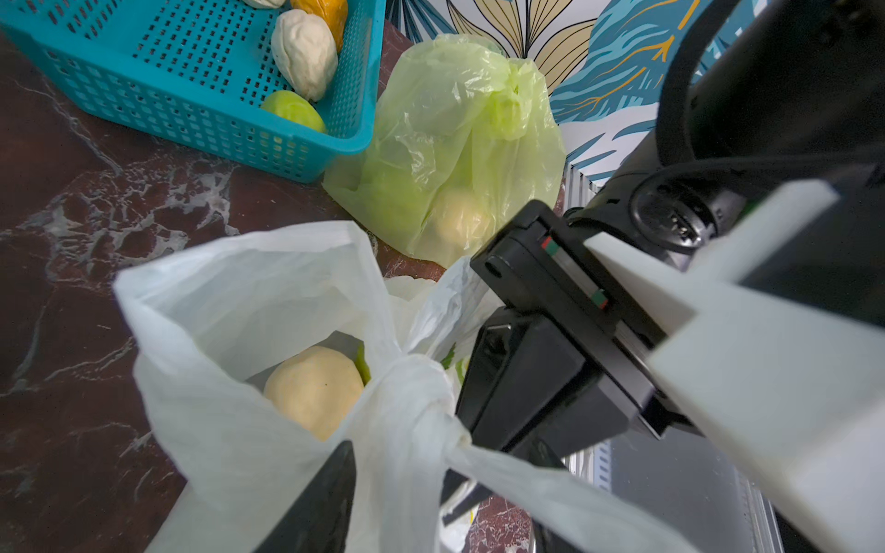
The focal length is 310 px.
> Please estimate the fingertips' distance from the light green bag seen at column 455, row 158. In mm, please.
approx 276 millimeters
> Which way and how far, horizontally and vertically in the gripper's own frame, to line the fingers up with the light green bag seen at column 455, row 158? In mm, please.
right: 15 millimeters, then up: 45 millimeters
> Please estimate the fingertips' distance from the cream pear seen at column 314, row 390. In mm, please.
approx 162 millimeters
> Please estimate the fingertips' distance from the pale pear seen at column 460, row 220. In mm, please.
approx 288 millimeters
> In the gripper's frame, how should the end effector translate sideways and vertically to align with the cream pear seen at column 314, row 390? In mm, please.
left: 93 millimeters, then down: 84 millimeters
